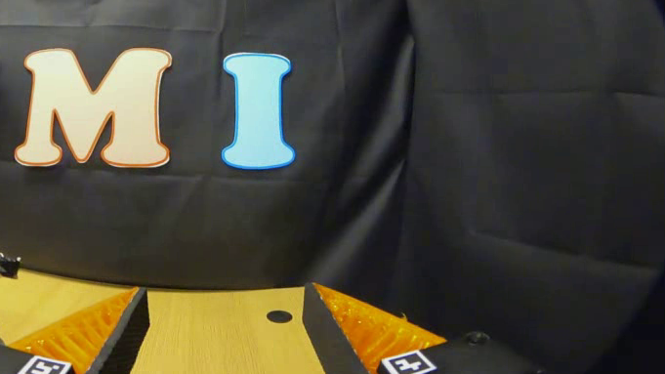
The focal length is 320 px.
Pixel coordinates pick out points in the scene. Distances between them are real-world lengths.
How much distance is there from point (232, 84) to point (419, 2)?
667 millimetres

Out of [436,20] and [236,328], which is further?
[436,20]

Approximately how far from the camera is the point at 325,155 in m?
0.790

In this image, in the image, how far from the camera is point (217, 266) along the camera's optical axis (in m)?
0.703

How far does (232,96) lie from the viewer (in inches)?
26.65

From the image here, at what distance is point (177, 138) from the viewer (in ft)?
2.030

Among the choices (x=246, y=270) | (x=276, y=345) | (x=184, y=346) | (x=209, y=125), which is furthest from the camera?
(x=246, y=270)

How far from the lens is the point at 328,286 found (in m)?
0.887

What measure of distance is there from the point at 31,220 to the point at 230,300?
52.9 centimetres

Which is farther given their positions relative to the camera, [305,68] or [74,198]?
[305,68]

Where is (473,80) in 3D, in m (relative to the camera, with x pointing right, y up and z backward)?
(0.385, 0.282, -0.715)

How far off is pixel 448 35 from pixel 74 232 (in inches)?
44.12

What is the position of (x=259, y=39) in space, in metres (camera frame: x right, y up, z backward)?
(-0.163, 0.420, -0.695)

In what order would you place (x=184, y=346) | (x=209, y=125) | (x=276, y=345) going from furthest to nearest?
(x=209, y=125), (x=276, y=345), (x=184, y=346)

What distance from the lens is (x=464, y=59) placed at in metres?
0.726

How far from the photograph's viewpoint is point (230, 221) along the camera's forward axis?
0.697m

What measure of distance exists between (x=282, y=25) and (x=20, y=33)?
27.31 inches

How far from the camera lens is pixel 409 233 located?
3.010 ft

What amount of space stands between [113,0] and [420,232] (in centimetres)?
108.0

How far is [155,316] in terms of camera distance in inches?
21.17

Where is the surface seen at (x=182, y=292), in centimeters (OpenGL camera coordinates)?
(-34.0, -30.3, -66.2)

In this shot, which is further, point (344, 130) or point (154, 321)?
point (344, 130)

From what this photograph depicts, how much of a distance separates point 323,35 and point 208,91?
1.203 ft
